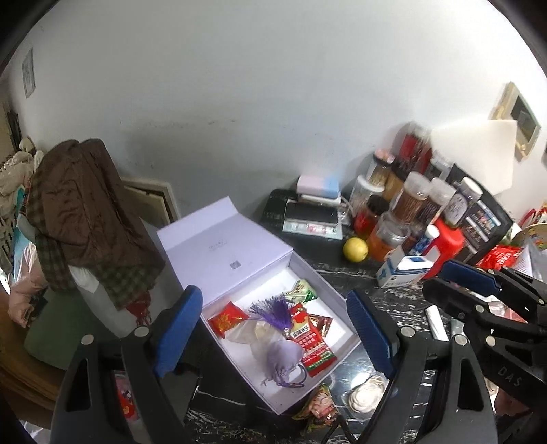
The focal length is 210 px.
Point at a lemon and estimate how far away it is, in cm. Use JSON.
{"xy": [355, 249], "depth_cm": 44.8}
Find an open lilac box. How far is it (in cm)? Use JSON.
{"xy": [326, 291], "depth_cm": 38.2}
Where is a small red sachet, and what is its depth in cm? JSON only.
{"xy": [227, 316], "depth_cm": 34.1}
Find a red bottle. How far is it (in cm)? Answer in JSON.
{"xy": [447, 243], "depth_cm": 34.8}
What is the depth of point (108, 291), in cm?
57.9
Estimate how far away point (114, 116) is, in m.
0.555
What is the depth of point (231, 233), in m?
0.488
